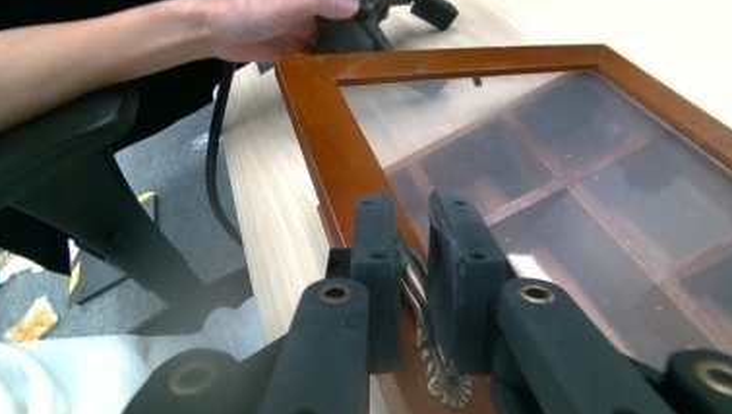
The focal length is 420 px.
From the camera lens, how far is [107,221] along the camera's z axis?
442 millimetres

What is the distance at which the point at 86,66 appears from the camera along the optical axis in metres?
0.347

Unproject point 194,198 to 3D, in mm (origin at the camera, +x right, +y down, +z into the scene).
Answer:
(-609, -32, 1507)

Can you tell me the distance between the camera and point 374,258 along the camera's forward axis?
82 mm

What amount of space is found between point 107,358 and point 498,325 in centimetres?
38.7

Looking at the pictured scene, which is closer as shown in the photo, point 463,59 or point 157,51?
point 463,59

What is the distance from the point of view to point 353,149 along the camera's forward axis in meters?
0.187

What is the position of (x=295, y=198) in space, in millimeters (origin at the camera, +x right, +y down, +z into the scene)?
(-58, -7, 348)

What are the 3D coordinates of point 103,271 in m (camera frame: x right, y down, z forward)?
(-0.882, 0.218, 1.426)

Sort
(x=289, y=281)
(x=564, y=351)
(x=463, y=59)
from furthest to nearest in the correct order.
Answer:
1. (x=289, y=281)
2. (x=463, y=59)
3. (x=564, y=351)

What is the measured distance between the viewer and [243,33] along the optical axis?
1.102 ft

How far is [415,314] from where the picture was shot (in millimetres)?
110

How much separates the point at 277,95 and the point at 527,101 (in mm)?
278

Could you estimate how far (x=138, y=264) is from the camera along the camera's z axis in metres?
0.497

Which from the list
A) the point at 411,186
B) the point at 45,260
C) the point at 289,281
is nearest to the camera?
the point at 411,186

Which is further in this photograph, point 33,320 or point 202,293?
point 33,320

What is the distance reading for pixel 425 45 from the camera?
1.334ft

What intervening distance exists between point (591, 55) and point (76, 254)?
1.736m

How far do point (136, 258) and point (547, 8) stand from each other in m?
0.505

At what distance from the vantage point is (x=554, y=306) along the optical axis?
0.068 metres

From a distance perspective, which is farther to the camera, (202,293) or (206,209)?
(206,209)

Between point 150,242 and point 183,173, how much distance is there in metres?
1.227

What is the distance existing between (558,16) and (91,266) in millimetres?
1611
